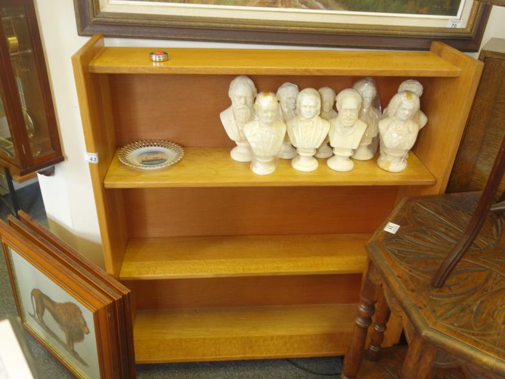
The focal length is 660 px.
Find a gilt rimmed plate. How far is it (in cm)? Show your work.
Position in the image: (150, 154)
Opposite edges: (118, 155), (183, 153)
Apparent span = sqrt((183 - 118)^2 + (155 - 153)^2) = 65 px
Actual span ≈ 18.2 cm
Depth = focal length * actual span / apparent span = 660 * 18.2 / 65 = 184.8 cm
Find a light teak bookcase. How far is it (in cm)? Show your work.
Position in the image: (240, 219)
Opposite edges: (105, 248), (466, 119)
Apparent span = sqrt((466 - 105)^2 + (248 - 119)^2) = 383 px
Actual span ≈ 114.2 cm
Depth = focal length * actual span / apparent span = 660 * 114.2 / 383 = 196.8 cm
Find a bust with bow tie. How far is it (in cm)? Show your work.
Position in the image: (307, 129)
Opposite edges: (304, 170), (310, 88)
Apparent span = sqrt((310 - 304)^2 + (170 - 88)^2) = 82 px
Actual span ≈ 21.9 cm
Depth = focal length * actual span / apparent span = 660 * 21.9 / 82 = 176.3 cm
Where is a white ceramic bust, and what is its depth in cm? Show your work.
Position in the image: (239, 116)
Opposite edges: (238, 160), (241, 75)
Apparent span = sqrt((241 - 238)^2 + (160 - 75)^2) = 85 px
Actual span ≈ 22.8 cm
Depth = focal length * actual span / apparent span = 660 * 22.8 / 85 = 177.0 cm
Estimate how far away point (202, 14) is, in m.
1.75
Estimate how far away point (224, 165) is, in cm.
181.0
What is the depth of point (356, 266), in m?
1.96
